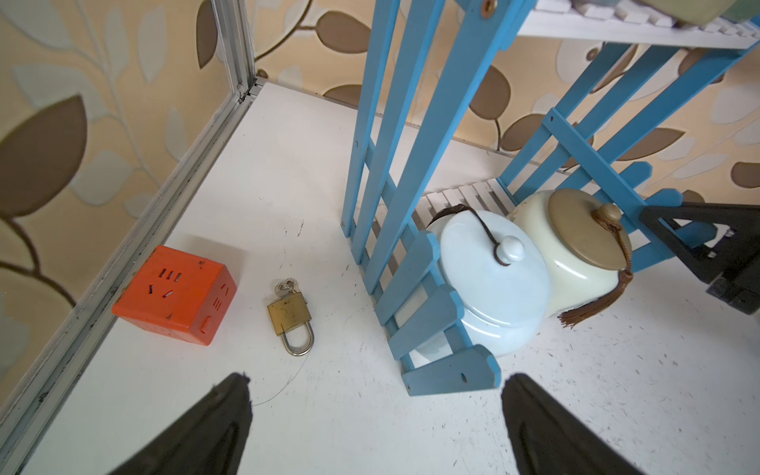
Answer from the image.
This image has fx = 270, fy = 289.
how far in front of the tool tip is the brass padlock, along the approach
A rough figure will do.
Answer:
about 15cm
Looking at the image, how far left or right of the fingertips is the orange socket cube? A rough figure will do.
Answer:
left by 16cm
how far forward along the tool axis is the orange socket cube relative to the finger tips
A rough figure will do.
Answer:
about 11cm
